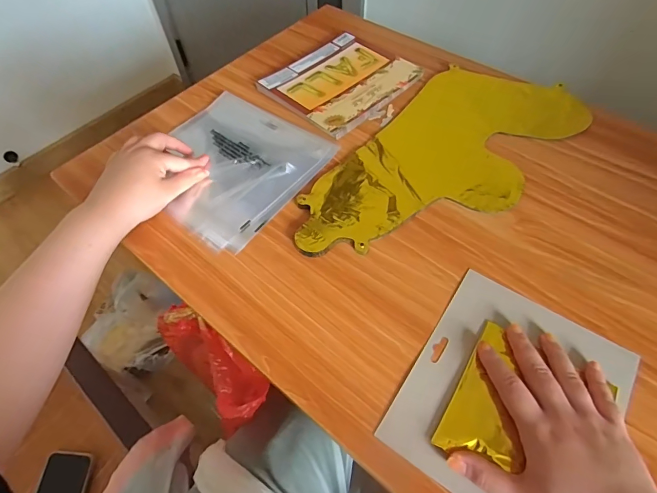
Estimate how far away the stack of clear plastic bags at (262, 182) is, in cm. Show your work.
Edges: (282, 118), (179, 223)
Actual span: about 18.8 cm
Apparent span = sqrt((282 - 179)^2 + (223 - 118)^2) = 147 px
Focal length: about 380 px
Depth = focal length * actual span / apparent span = 380 * 18.8 / 147 = 48.6 cm
